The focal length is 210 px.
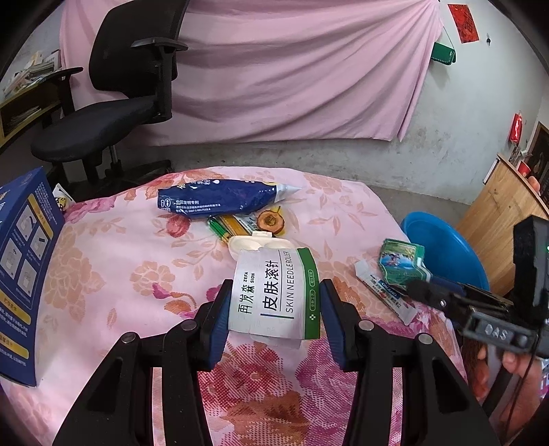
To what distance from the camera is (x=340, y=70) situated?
0.72 m

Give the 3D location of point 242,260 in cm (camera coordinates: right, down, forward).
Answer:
(-1.8, 1.7, 11.7)

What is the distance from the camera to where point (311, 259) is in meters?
0.13

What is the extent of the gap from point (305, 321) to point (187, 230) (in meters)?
0.14

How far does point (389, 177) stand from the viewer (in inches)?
52.05

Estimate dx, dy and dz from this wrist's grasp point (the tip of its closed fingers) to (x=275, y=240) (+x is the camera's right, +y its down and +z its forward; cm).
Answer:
(0.1, -2.7, 5.4)

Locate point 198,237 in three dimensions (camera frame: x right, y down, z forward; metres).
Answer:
(-0.070, 0.006, 0.184)

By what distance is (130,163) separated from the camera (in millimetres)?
911

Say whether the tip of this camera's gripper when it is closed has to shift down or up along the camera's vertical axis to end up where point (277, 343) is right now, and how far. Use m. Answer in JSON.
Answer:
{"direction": "down", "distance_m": 0.025}

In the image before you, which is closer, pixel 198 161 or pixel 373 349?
pixel 373 349

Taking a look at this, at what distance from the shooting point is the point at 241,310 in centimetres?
10.2

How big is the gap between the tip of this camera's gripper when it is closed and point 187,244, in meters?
0.09

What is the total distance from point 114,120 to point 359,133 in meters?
1.08

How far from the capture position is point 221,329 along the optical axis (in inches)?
3.26

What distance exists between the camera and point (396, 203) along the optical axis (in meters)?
1.28

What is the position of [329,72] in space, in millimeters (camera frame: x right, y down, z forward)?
(244, -721, 731)

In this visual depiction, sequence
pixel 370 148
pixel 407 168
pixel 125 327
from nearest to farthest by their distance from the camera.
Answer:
pixel 125 327 → pixel 370 148 → pixel 407 168

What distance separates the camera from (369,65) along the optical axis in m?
0.68

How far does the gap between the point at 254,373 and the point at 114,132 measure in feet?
1.75

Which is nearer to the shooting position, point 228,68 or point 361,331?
point 361,331

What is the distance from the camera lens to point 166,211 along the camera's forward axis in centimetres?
19.7

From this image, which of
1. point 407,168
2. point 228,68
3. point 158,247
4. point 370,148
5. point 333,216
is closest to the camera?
point 158,247

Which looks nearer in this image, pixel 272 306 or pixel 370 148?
pixel 272 306

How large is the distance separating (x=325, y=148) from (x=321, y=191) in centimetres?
94.4

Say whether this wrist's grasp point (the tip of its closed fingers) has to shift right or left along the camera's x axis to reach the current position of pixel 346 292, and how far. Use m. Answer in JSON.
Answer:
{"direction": "right", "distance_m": 0.060}

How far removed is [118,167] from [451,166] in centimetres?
229.1

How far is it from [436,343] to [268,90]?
3.172 ft
